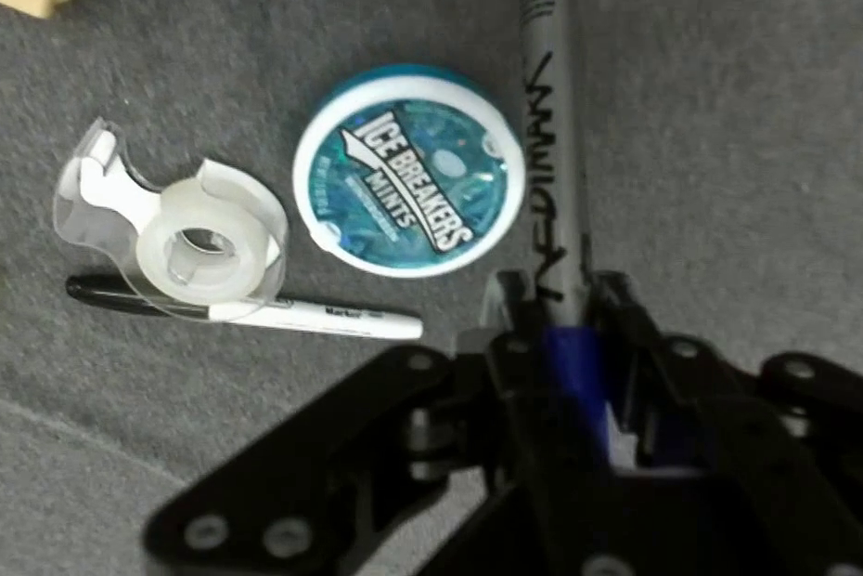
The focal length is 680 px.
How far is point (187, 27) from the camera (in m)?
0.213
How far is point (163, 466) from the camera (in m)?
0.342
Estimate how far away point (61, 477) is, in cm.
34.3
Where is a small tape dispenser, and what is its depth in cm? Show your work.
Position in the image: (190, 235)
Edge pixels: (57, 187), (284, 271)
Apparent size = √((284 - 57)² + (271 - 187)²) = 242 px
Real size ≈ 8.4 cm
Depth = focal length · real size / apparent size = 680 · 8.4 / 242 = 23.6 cm
